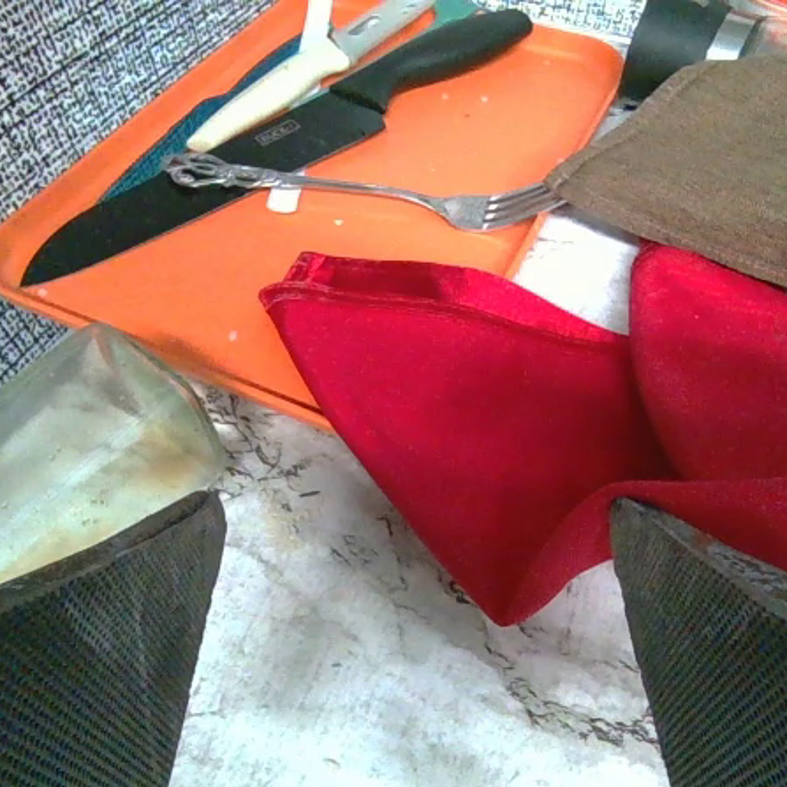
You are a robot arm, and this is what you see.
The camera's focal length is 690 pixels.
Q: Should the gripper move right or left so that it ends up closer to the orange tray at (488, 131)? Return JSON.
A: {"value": "right"}
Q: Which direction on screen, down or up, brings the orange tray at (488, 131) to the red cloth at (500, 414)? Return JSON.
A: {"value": "down"}
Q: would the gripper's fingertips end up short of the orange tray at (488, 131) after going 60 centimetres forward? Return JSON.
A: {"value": false}
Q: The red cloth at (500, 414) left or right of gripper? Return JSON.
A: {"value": "right"}
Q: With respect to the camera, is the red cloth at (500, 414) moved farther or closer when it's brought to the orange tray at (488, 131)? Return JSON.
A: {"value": "farther"}
